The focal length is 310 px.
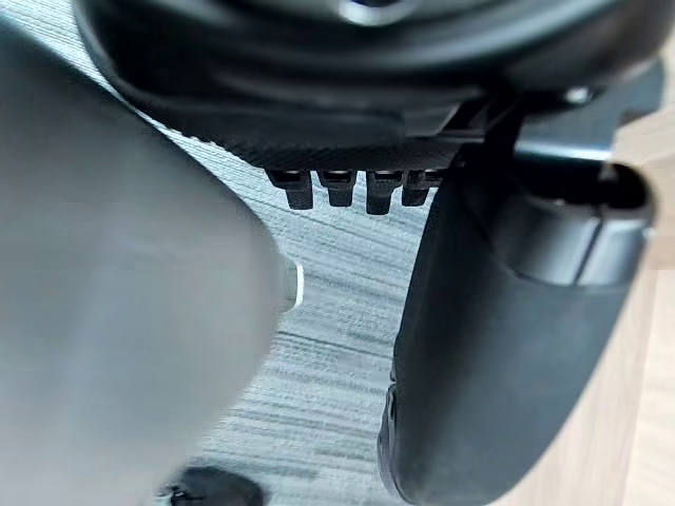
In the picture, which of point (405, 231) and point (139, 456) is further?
point (405, 231)

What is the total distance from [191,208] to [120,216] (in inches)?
0.61

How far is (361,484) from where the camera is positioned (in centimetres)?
50.0

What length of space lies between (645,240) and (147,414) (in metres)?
0.090

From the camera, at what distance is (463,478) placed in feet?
0.219

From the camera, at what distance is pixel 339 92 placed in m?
0.046

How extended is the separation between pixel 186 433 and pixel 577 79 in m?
0.097

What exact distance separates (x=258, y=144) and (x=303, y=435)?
50.3cm

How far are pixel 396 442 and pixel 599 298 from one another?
54 millimetres

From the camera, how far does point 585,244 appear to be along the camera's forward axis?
0.043 metres

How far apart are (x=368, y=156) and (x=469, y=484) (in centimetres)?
7.4

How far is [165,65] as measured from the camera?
4.6 cm

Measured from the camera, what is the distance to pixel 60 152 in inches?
2.11

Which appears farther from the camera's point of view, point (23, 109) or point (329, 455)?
point (329, 455)

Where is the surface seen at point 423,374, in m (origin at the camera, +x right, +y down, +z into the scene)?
(0.014, 0.021, 0.063)

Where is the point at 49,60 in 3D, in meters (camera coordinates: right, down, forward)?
(-0.057, -0.039, 0.057)

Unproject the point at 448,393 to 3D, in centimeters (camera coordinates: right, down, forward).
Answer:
(1.8, 2.4, 5.9)

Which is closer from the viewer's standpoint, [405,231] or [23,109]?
[23,109]

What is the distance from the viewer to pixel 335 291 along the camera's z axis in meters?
0.509

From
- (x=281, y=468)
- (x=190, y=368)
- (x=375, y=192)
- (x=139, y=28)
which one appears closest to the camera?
(x=139, y=28)

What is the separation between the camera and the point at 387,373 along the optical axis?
527 millimetres

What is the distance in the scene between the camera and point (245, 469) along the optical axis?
45.0 centimetres

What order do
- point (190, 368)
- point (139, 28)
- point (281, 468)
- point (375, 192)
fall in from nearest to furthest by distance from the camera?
point (139, 28) < point (190, 368) < point (375, 192) < point (281, 468)
